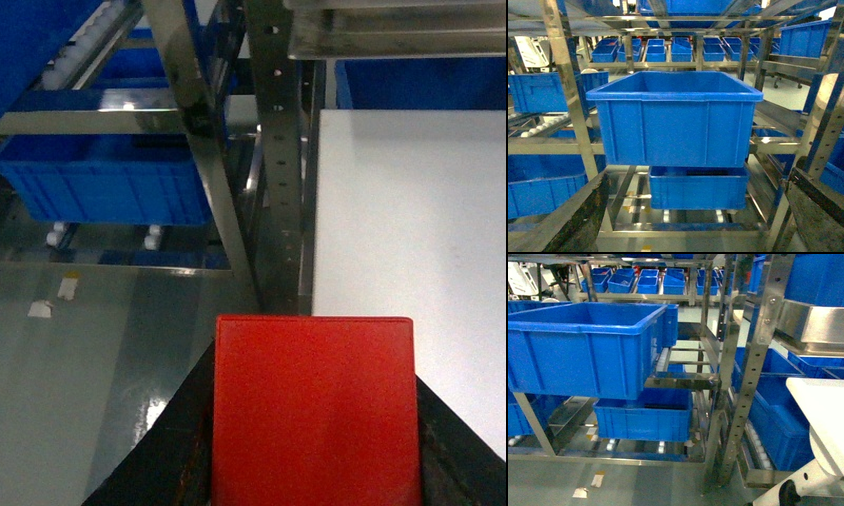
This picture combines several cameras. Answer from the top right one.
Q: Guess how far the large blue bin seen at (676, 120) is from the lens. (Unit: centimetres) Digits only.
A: 43.4
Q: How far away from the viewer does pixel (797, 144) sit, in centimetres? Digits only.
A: 63.9
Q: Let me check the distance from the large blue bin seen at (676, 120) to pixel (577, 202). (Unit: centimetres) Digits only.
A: 36.3
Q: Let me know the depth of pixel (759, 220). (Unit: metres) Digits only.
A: 1.082
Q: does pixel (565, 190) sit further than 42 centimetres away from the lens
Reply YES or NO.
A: YES
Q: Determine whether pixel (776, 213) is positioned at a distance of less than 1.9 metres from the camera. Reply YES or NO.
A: YES
